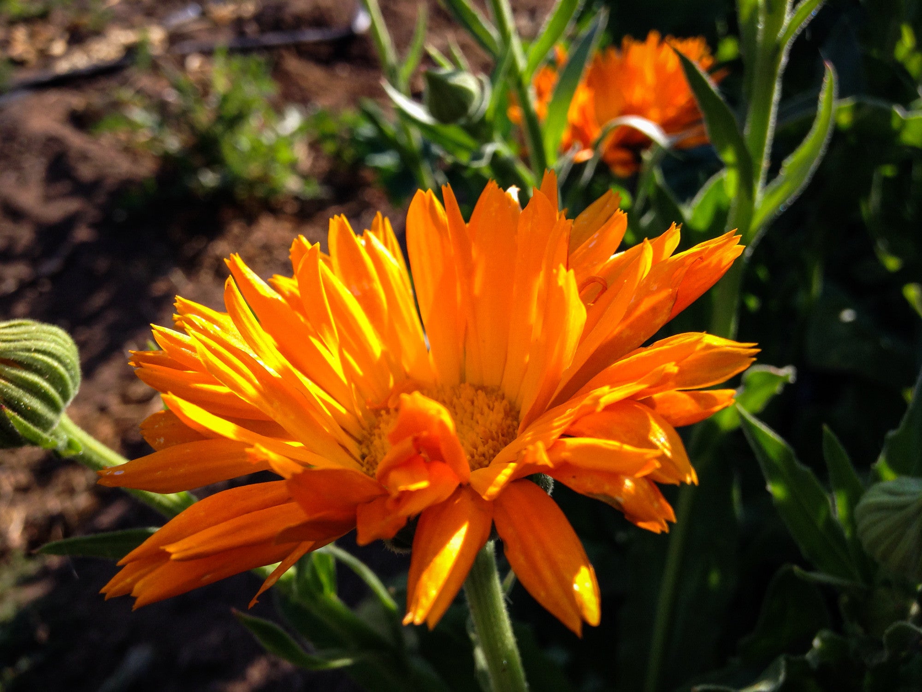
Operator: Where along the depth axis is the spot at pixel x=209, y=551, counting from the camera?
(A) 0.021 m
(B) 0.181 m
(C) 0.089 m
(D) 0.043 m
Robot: (C)
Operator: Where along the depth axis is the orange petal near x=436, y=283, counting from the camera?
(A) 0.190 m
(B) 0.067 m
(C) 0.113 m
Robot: (C)
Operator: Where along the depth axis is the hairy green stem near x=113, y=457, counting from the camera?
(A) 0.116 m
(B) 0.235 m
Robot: (A)
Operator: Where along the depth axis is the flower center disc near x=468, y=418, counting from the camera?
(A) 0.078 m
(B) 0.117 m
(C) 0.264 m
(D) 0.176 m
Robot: (B)
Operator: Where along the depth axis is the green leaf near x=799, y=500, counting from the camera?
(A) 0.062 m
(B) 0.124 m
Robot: (B)
